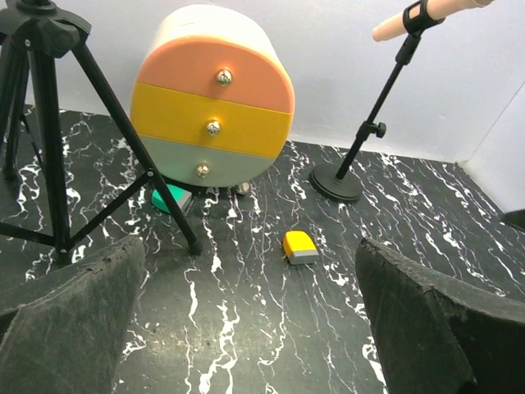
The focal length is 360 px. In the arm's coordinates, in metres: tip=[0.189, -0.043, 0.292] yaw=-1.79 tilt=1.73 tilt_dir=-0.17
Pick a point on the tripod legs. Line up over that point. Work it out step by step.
Tripod legs: pixel (61, 165)
Going straight down, the gripper lands: below the image
Offset right in the image ≈ -0.160 m
Offset up in the image ≈ 0.193 m
Image right, in the arm's axes = (cos(yaw), sin(yaw)) = (cos(-1.79), sin(-1.79)) = (-0.217, -0.976)
Image up, in the arm's axes = (-sin(yaw), cos(yaw)) = (0.976, -0.217)
Move = offset right × image right + offset up × image up = -0.160 × (-0.217, -0.976) + 0.193 × (0.976, -0.217) = (0.223, 0.114) m
Target = tip + move = (0.189, -0.043) + (0.223, 0.114) = (0.412, 0.071) m
Distance to move = √(0.223² + 0.114²) = 0.250 m
Lined up before the move (within 0.02 m)? 0.250 ≥ 0.02, so no
